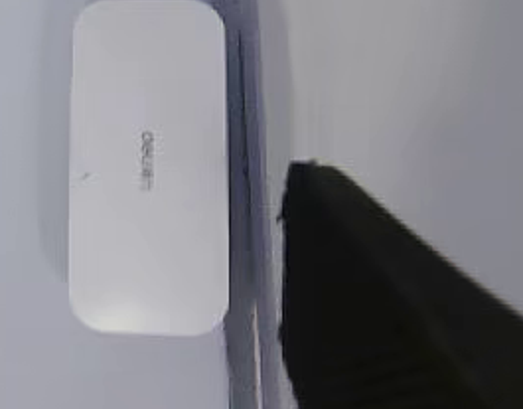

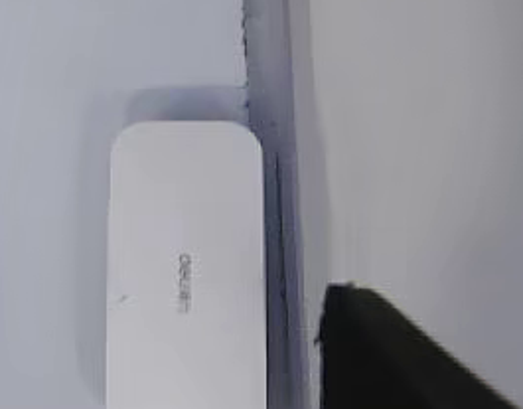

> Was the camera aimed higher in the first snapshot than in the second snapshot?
No.
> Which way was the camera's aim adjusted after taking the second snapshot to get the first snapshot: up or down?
Down.
